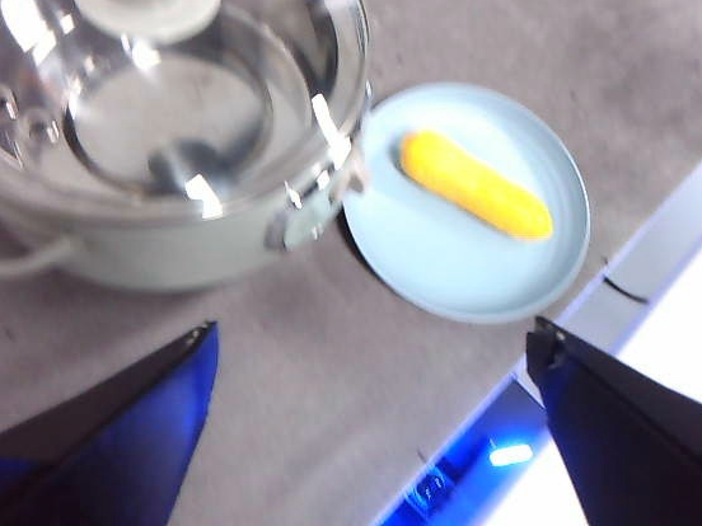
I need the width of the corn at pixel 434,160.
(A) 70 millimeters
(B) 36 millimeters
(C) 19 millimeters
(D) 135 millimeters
B

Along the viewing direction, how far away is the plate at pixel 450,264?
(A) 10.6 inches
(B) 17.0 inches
B

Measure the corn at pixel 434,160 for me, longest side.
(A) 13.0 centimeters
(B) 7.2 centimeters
A

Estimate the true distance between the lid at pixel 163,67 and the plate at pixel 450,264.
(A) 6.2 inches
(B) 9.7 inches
B

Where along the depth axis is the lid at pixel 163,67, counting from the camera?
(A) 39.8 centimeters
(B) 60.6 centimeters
A

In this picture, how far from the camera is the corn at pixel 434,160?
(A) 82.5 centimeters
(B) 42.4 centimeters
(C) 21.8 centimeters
B

